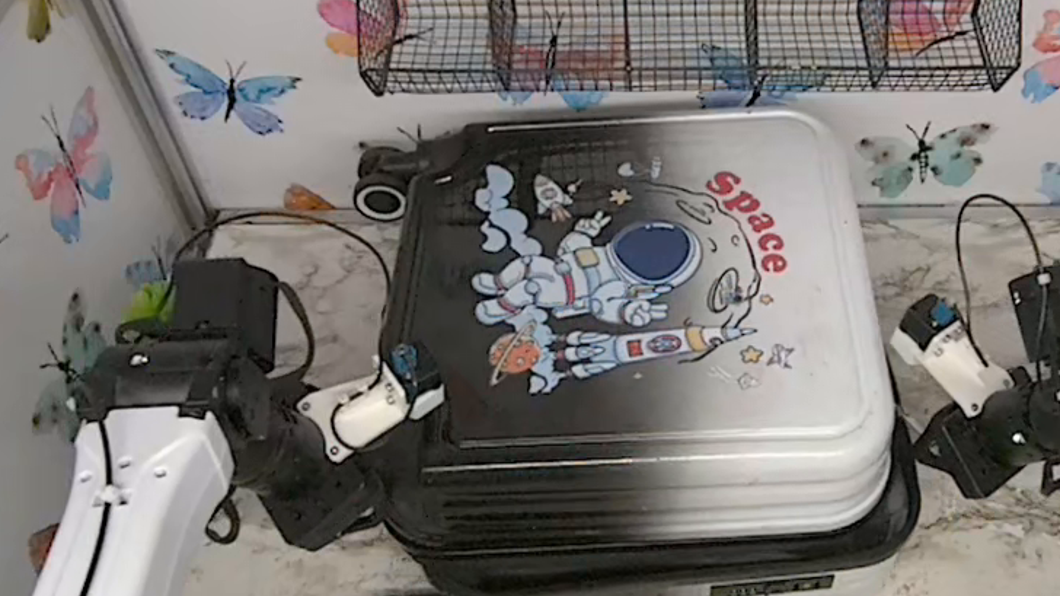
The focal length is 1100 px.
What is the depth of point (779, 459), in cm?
78.2
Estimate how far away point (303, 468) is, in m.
0.70
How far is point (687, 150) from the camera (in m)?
0.98
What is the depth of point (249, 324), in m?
0.67
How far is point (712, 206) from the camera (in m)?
0.92
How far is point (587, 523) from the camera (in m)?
0.81
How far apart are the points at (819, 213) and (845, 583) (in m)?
0.30
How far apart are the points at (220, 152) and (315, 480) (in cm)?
60.5
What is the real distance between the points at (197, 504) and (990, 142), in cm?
93.4
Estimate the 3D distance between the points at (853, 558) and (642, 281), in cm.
27.2
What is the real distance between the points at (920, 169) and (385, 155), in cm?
58.9
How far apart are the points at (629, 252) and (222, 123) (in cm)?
54.3
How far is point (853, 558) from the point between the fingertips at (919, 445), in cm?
12.0
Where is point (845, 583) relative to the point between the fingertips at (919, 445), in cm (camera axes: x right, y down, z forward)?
-6.9, 10.5, -4.3
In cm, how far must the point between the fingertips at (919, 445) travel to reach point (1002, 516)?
14.2
